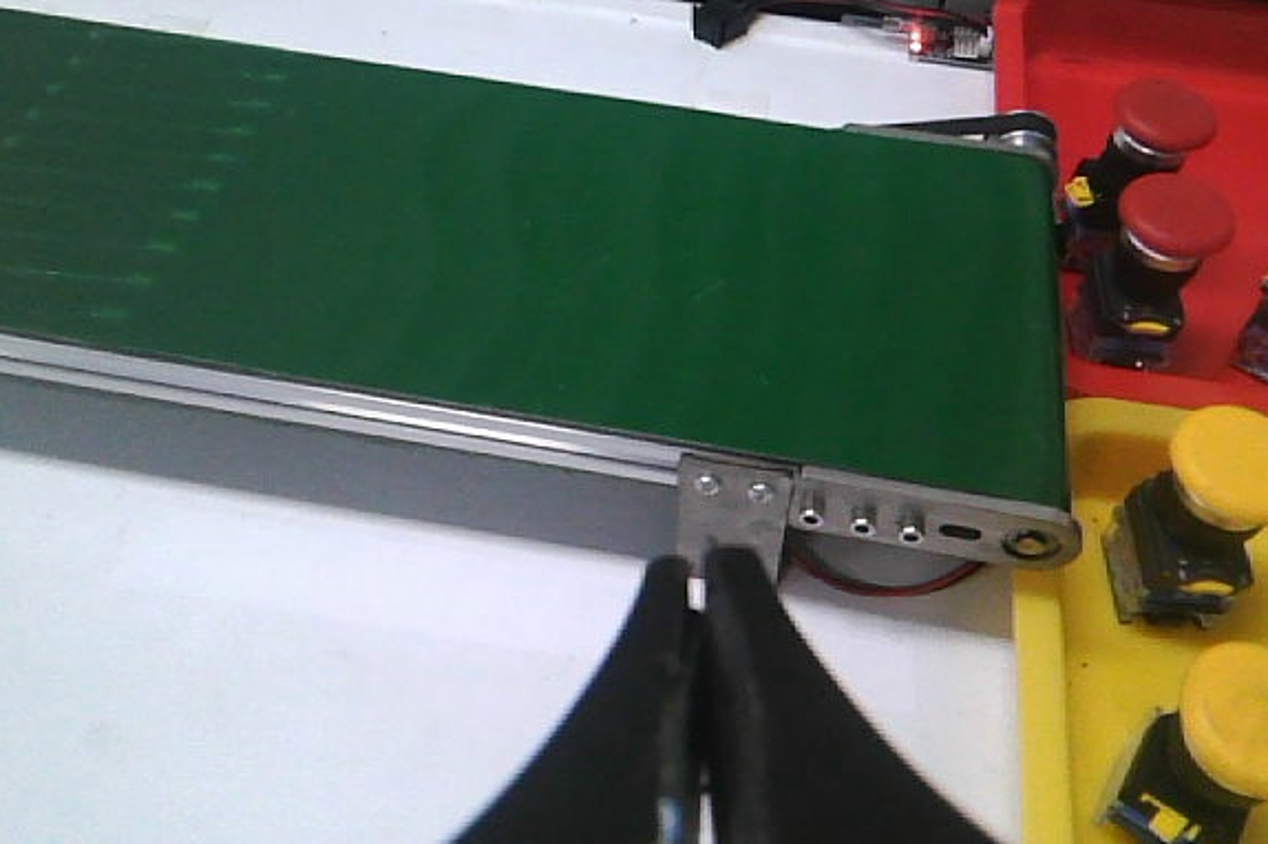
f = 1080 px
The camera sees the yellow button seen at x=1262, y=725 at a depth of 25.7 centimeters.
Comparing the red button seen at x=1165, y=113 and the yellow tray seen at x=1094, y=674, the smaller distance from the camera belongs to the yellow tray.
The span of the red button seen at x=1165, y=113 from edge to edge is 3.5 centimeters.
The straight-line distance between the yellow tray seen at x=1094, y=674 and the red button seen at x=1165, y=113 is 20.3 centimeters.
